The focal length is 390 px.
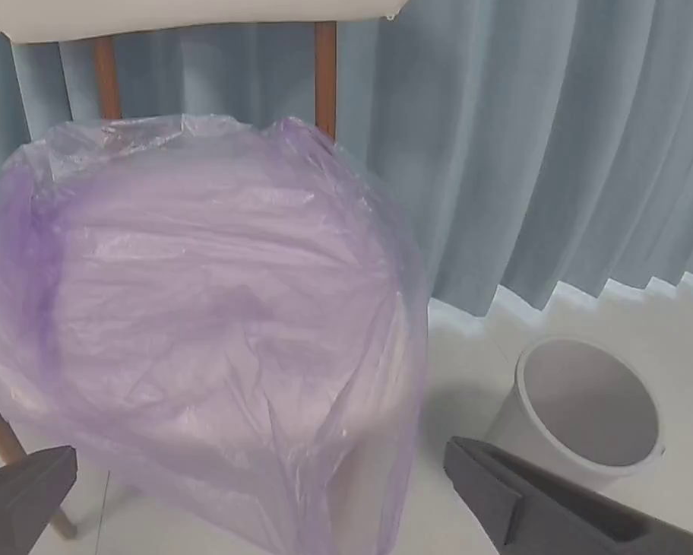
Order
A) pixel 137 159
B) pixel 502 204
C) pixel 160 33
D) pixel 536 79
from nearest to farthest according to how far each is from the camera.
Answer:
pixel 137 159 < pixel 160 33 < pixel 536 79 < pixel 502 204

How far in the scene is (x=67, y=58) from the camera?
0.39m

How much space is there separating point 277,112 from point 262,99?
0.04 m

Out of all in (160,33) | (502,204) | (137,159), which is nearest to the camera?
(137,159)

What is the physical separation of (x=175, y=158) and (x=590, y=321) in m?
1.05

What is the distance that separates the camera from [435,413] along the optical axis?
732mm

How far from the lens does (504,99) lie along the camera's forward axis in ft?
2.03

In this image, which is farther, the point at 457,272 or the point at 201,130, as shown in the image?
the point at 457,272

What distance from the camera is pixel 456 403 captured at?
75.6 cm

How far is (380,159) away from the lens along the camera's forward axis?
67.4cm

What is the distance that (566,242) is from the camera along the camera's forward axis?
82.4 cm

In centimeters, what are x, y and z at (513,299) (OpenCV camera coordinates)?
(42.0, 5.8, 98.5)

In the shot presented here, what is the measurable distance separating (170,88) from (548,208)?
767mm

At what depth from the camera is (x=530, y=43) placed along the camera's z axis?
0.56 metres

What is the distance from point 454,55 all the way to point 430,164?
175 mm

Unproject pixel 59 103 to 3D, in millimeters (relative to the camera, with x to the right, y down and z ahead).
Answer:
(-391, -246, 421)

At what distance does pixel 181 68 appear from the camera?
0.48m

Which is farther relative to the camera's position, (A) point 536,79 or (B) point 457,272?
(B) point 457,272

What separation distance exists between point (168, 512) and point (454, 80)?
760mm

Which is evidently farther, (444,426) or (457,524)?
(444,426)

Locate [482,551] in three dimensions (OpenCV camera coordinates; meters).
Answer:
(0.220, 0.407, 0.530)

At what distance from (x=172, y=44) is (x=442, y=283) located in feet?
2.37

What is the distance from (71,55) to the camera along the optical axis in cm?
39.0
